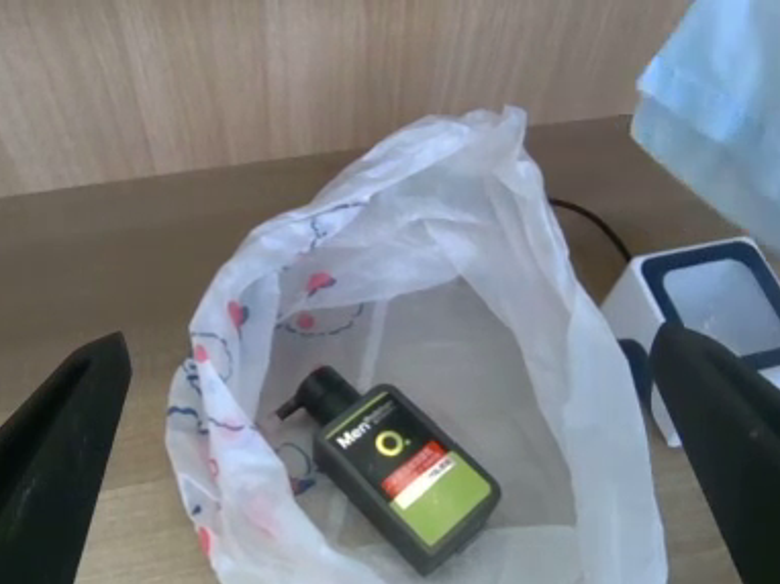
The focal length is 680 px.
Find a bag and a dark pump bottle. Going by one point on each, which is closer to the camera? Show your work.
Bag: at (403, 284), depth ≈ 46.6 cm
Dark pump bottle: at (421, 491), depth ≈ 36.3 cm
Compare the depths: 36.3 < 46.6
Closer: dark pump bottle
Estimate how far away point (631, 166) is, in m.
0.548
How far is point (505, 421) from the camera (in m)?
0.423
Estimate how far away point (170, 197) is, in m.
0.520
